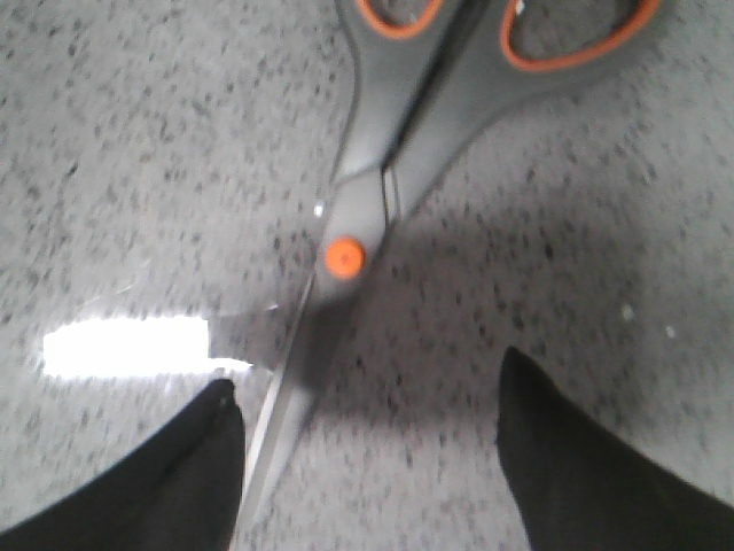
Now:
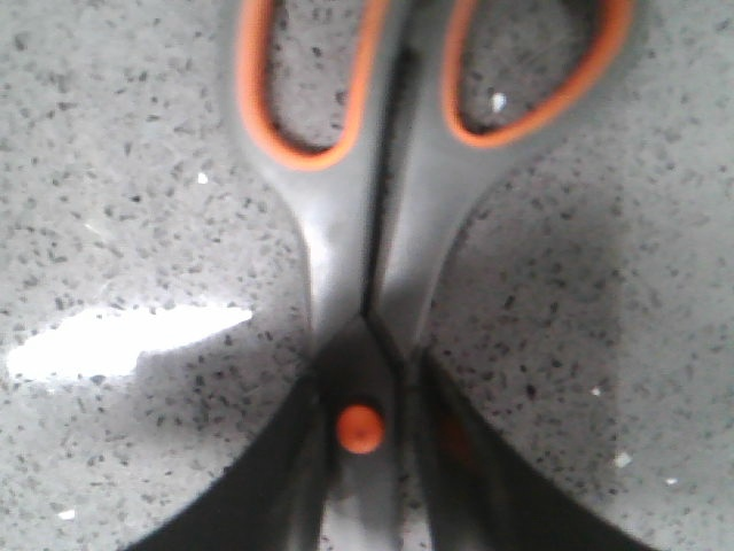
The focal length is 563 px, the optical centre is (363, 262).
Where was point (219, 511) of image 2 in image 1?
on the gripper
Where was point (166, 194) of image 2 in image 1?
[254, 84]
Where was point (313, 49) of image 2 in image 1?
out of view
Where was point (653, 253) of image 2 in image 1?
[652, 132]
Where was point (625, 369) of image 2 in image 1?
[630, 232]
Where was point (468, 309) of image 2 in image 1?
[498, 181]
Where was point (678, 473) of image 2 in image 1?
[677, 324]
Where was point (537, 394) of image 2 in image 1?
[555, 254]
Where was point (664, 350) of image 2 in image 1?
[663, 216]
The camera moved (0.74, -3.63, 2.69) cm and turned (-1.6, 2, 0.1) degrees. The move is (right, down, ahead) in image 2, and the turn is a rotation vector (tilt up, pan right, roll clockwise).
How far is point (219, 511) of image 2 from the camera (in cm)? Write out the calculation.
Match in image 1: it moves with the camera, so can't triangulate
Depth by eye: about 7.0 cm
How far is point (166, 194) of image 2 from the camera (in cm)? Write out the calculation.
Match in image 1: (254, 84)
Lens distortion: small
Corrected for the turn = (254, 84) rotated by (1.6, -2, -0.1) degrees = (232, 65)
Disparity in y = 65 - 194 = -129 px
Pixels from centre = 65 - 262 = -197 px
Depth = (focal length * move down - pixels from centre * move ahead) / disparity = (563 * (-3.63) - (-197) * 2.69) / (-129) = (-2043.69 - (-529.93)) / (-129) = -1513.76 / (-129) = 11.7 cm
